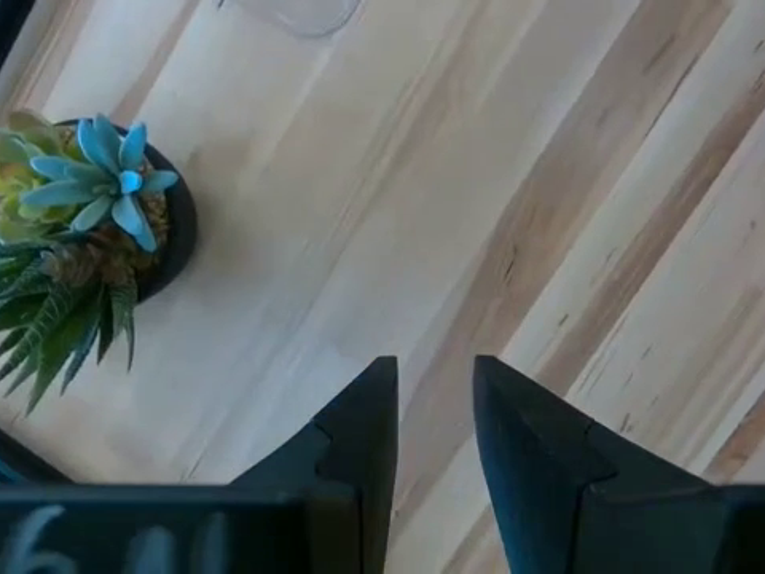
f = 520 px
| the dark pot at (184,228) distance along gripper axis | 18.4 centimetres. |
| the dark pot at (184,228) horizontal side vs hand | Left. |
